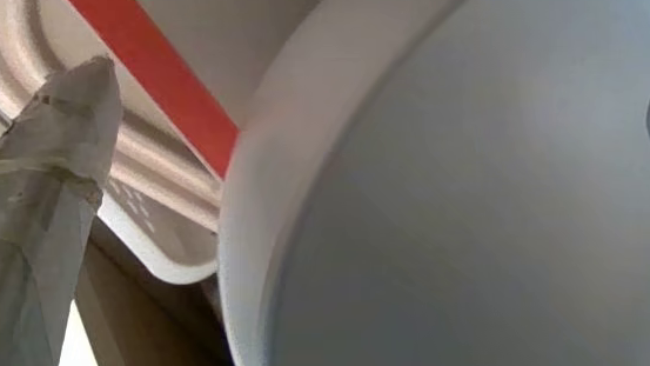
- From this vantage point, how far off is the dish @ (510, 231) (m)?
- 0.168m
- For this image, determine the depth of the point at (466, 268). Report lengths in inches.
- 6.6in
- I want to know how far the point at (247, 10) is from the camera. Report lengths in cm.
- 15.0cm
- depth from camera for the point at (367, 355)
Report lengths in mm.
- 152mm
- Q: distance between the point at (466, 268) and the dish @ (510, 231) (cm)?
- 1.3cm
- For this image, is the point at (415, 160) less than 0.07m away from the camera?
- no
